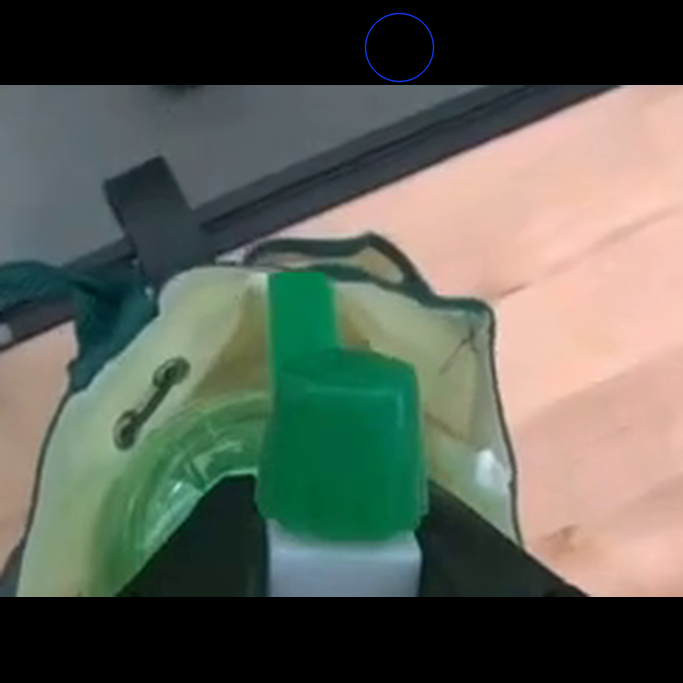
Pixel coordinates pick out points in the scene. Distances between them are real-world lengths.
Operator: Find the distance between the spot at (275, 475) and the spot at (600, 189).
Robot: From the spot at (275, 475) to the spot at (600, 189) it is 314 millimetres.
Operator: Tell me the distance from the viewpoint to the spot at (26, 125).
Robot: The camera's distance to the spot at (26, 125) comes out to 1101 millimetres.
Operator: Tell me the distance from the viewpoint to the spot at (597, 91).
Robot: Measured from the camera, the spot at (597, 91) is 376 millimetres away.
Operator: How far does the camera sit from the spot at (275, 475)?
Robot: Along the camera's viewing axis, the spot at (275, 475) is 87 millimetres out.
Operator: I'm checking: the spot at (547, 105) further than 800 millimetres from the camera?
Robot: no
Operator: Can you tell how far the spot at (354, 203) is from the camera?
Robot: The camera's distance to the spot at (354, 203) comes out to 354 millimetres.
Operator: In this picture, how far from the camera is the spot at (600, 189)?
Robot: The spot at (600, 189) sits 374 millimetres from the camera.
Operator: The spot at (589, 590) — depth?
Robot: In this image, the depth of the spot at (589, 590) is roughly 370 millimetres.
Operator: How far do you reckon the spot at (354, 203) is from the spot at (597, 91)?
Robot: The distance from the spot at (354, 203) to the spot at (597, 91) is 109 millimetres.
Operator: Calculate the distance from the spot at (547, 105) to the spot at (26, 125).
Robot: As the crow flies, the spot at (547, 105) to the spot at (26, 125) is 890 millimetres.
